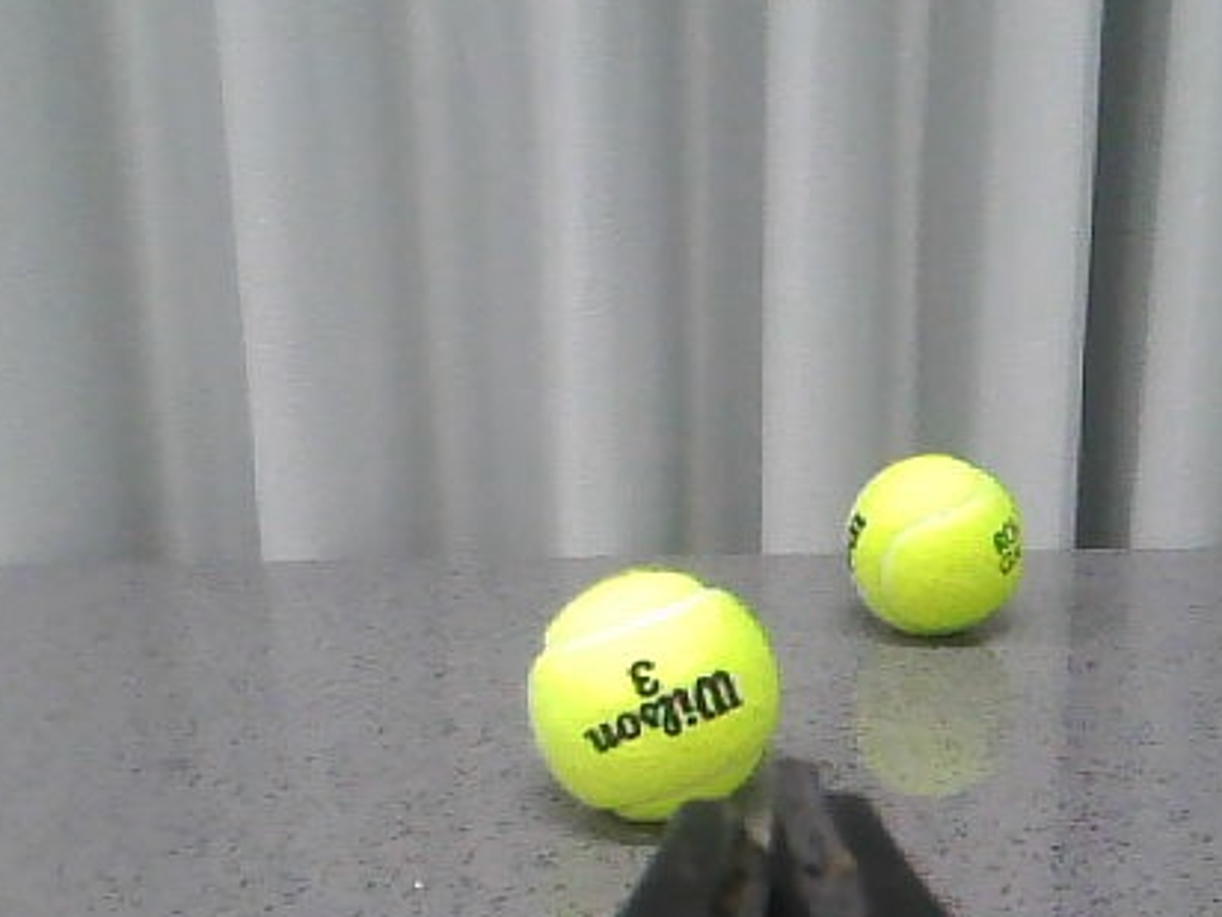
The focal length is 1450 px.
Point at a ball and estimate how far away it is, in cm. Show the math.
Pixel: (654, 692)
Edge pixels: (534, 736), (770, 646)
Apparent span = √((770 − 534)² + (736 − 646)²) = 253 px
Physical span ≈ 6.7 cm
Depth = focal length × physical span / apparent span = 1450 × 6.7 / 253 = 38.4 cm
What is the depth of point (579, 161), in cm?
62.6
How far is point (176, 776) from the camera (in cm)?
43.7
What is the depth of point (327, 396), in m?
0.667
